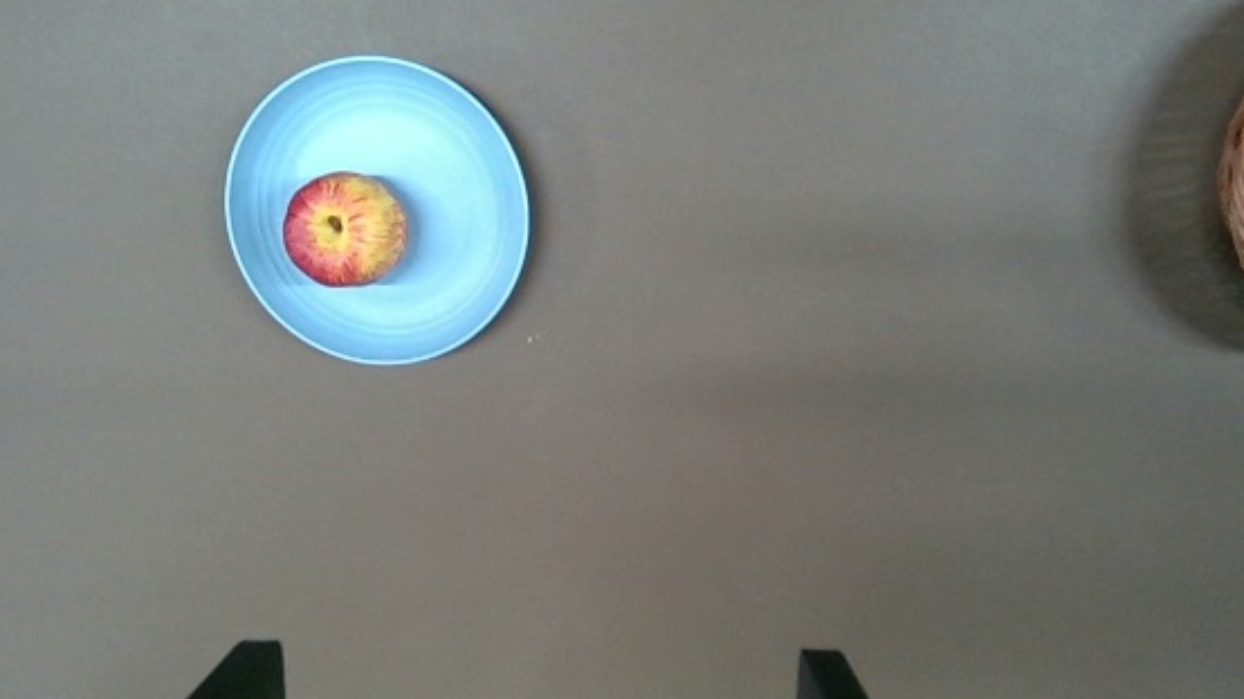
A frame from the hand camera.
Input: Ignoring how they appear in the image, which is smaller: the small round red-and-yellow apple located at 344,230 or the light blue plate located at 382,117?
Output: small round red-and-yellow apple
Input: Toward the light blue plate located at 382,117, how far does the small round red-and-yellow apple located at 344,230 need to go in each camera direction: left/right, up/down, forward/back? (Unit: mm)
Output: right 14; up 79; forward 38
